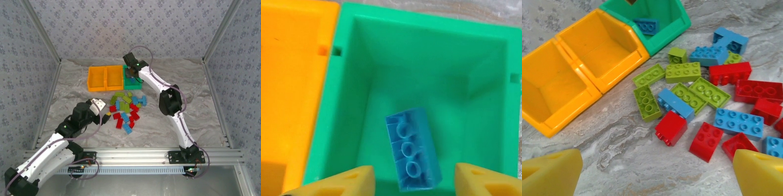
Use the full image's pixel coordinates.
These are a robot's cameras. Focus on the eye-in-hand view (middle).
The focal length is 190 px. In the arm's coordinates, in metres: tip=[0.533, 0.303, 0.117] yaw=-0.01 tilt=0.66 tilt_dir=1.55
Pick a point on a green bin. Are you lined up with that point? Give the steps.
Green bin: pixel (426, 16)
Going straight down, the gripper lands at: (413, 161)
Gap right in the picture ≈ 0.009 m
Gap up in the picture ≈ 0.094 m
Picture right, in the arm's axes = (cos(yaw), sin(yaw)) = (cos(-0.01), sin(-0.01)) = (1.000, -0.010)
Picture up, in the arm's axes = (-sin(yaw), cos(yaw)) = (0.010, 1.000)
Move = gap right × picture right + gap up × picture up = 0.009 × (1.000, -0.010) + 0.094 × (0.010, 1.000) = (0.010, 0.094) m
New position = tip + move = (0.533, 0.303) + (0.010, 0.094) = (0.543, 0.397) m
Distance to move = √(0.010² + 0.094²) = 0.095 m
Lined up (within 0.02 m)? 0.095 ≥ 0.02, so no
